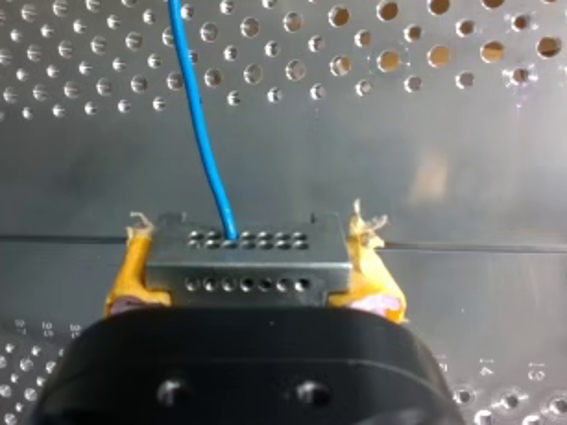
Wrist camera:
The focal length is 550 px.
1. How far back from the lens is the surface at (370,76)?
The depth is 0.24 meters.
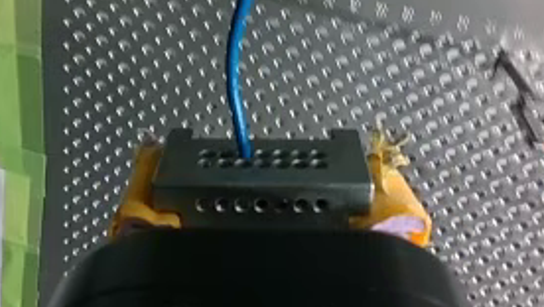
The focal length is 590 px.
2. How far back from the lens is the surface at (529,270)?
The depth is 0.51 meters.
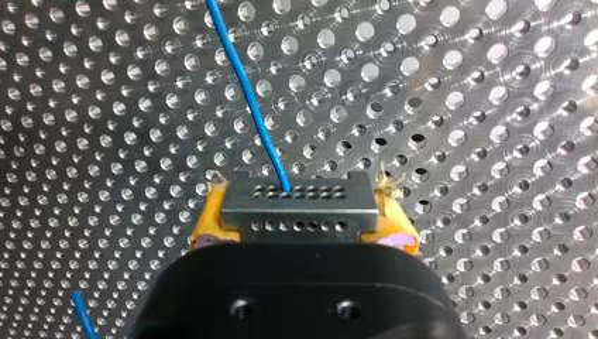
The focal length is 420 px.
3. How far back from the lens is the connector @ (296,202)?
The depth is 0.12 meters.
